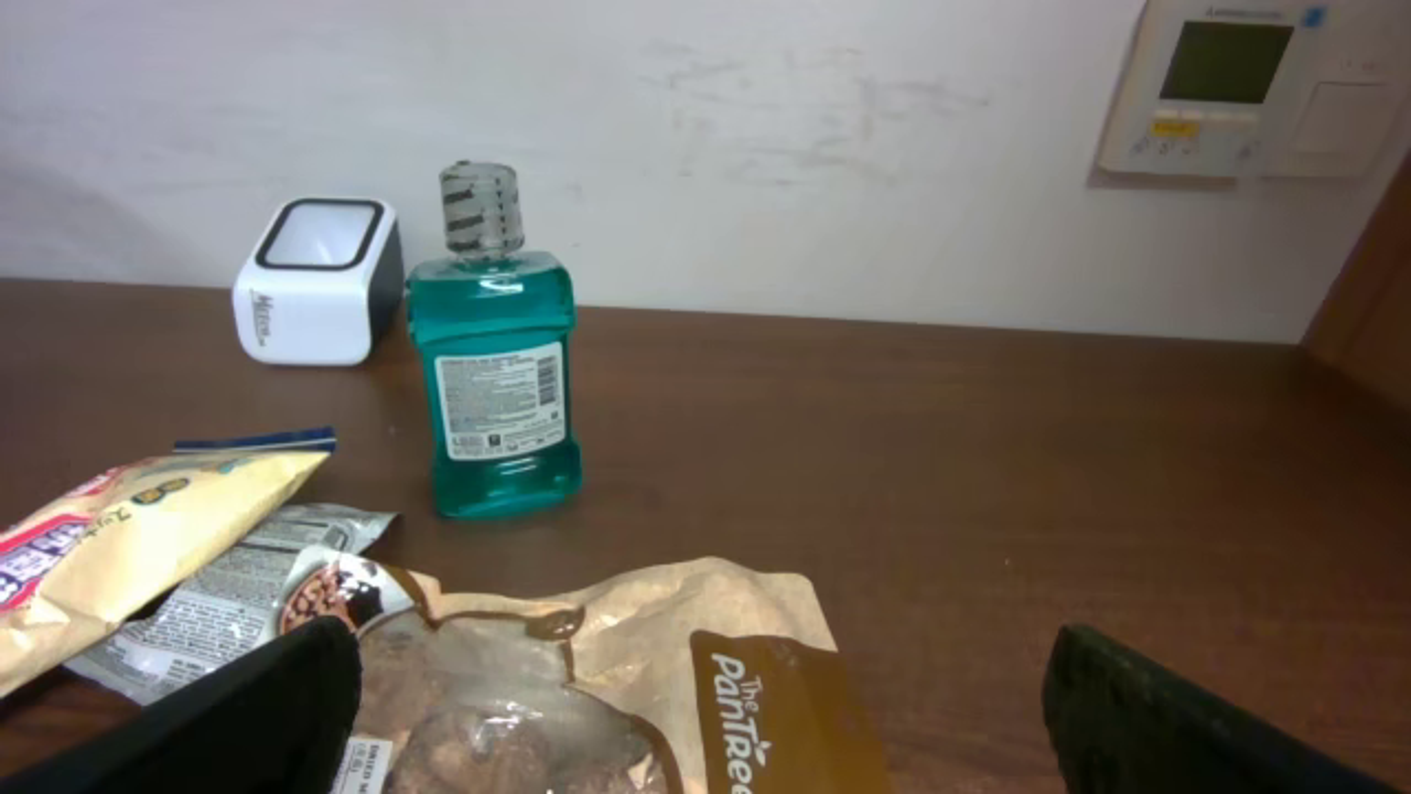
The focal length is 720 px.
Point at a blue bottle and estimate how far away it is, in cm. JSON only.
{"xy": [492, 294], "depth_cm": 31.6}
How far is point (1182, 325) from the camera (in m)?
0.65
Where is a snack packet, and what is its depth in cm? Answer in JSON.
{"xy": [124, 537], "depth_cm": 27.0}
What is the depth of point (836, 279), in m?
0.63
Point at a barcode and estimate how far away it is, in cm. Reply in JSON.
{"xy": [545, 362], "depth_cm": 34.3}
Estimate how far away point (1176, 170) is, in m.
0.58
